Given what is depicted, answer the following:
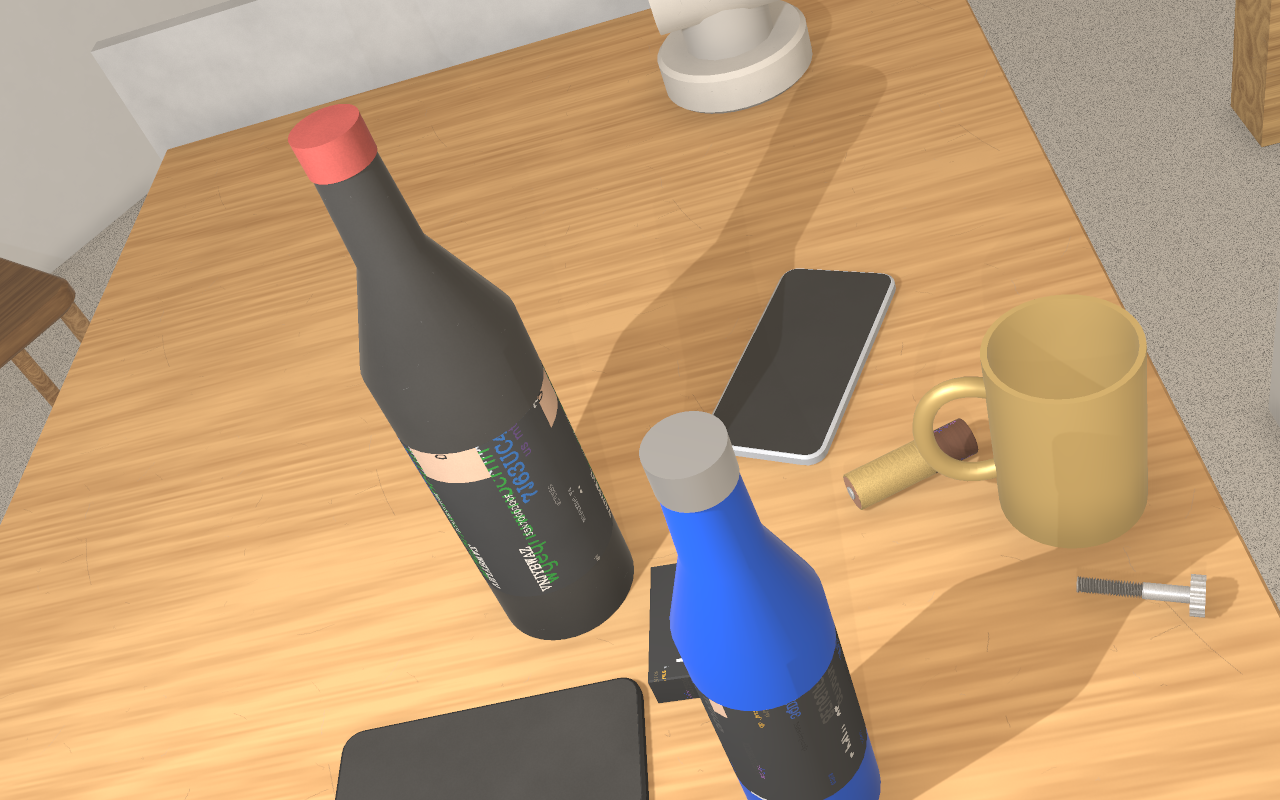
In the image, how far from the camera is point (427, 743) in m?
0.624

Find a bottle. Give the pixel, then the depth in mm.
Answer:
(755, 627), 436 mm

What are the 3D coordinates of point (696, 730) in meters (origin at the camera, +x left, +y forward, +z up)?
(-0.027, 0.595, -0.159)

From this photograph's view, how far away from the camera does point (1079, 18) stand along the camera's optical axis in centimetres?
230.0

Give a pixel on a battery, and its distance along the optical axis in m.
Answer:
[906,465], 0.649 m

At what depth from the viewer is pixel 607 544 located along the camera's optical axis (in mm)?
640

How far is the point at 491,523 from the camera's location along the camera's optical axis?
0.591m

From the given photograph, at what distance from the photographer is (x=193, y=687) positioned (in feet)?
2.322

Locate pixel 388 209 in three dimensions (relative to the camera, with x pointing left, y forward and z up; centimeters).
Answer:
(10.2, 49.9, 7.7)

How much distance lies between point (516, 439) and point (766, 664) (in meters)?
0.175

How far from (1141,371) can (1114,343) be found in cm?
4.3

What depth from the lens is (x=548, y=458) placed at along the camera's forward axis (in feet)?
1.911

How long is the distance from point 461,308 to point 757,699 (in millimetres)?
205

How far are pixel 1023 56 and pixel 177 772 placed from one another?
80.23 inches

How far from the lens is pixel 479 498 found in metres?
0.578

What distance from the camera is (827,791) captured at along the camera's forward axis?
50.6cm

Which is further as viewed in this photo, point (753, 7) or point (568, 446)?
point (753, 7)

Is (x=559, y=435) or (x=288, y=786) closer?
(x=559, y=435)

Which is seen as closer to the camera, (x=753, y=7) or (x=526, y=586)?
(x=526, y=586)
